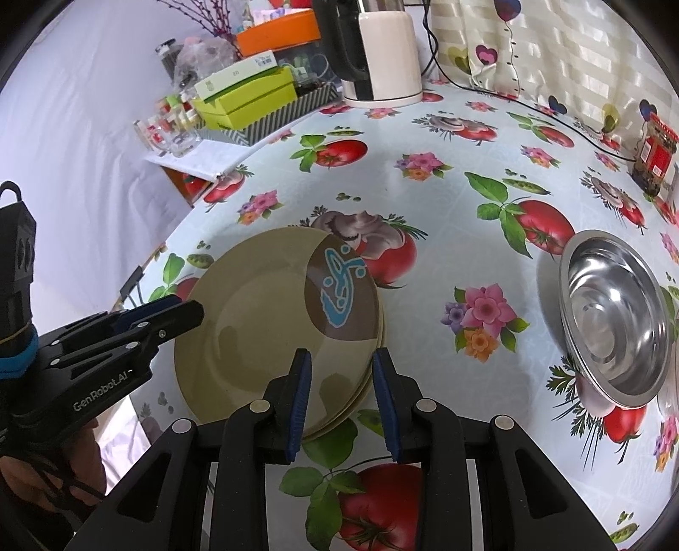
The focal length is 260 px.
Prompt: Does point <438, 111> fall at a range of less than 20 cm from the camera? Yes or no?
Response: No.

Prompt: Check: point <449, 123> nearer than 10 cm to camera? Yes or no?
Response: No.

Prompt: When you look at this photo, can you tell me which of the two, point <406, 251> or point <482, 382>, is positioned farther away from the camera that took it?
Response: Point <406, 251>.

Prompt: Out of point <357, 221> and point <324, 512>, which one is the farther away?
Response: Point <357, 221>.

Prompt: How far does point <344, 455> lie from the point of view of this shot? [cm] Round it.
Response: ~13 cm.

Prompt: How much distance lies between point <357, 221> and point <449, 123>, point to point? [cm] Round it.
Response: ~23 cm.

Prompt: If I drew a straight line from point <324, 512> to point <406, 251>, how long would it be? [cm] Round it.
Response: ~19 cm.

